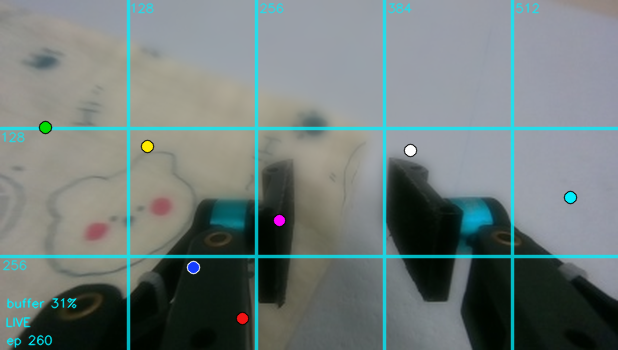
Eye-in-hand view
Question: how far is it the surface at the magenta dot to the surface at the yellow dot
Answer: 9.6 cm

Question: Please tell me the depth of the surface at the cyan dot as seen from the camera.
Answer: 13.4 cm

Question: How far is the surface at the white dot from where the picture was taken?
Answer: 14.3 cm

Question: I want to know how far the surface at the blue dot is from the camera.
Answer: 6.0 cm

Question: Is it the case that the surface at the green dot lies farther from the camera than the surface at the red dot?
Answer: yes

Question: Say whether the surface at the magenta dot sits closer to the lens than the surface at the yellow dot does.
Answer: yes

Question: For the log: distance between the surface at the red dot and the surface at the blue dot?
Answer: 1.7 cm

